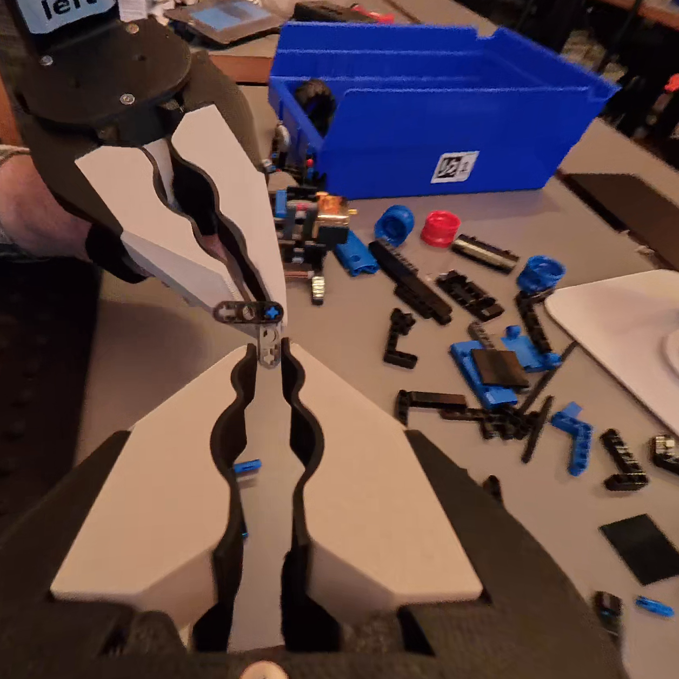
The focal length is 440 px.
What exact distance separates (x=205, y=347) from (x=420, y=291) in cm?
18.2

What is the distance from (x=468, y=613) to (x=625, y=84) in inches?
128.81

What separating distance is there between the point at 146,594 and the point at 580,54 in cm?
299.7

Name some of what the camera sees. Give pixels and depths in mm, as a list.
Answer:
- table [143, 348]: 286 mm
- small grey liftarm [269, 347]: 150 mm
- short black beam [249, 312]: 145 mm

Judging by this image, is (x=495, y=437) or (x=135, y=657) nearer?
(x=135, y=657)

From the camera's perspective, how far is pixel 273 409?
27.2 centimetres

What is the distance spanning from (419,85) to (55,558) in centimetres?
67.9

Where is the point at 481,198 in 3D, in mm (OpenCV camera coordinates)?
(146, -148, 530)

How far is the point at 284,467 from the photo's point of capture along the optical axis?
0.243 meters

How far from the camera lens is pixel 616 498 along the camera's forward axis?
0.907ft

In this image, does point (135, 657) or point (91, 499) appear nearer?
point (135, 657)

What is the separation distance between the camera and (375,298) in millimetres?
372

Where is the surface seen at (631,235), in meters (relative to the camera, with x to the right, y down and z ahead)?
(0.293, -0.101, 0.527)

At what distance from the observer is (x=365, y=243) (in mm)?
428

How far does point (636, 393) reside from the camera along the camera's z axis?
340 millimetres

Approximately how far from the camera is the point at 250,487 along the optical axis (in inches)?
9.07

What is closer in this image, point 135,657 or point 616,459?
point 135,657

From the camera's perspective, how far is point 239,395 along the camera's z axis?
10.2cm
